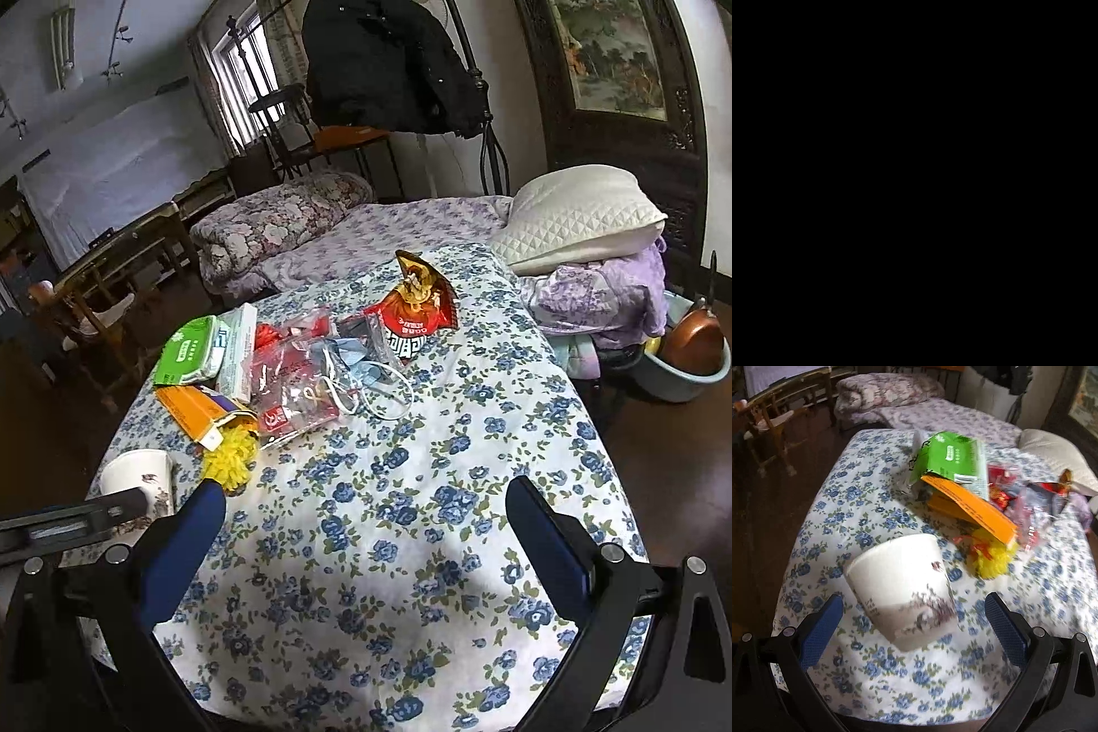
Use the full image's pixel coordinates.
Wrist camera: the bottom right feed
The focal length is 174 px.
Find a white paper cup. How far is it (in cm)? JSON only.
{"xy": [902, 591], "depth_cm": 12.3}
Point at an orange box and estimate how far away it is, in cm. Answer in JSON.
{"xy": [972, 509], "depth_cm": 14.9}
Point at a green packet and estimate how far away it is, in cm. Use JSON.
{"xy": [950, 456], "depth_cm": 16.6}
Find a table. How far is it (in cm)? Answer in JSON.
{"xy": [862, 670], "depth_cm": 12.5}
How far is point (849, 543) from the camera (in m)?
0.186
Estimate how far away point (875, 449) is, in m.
0.274
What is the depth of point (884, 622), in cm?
12.4
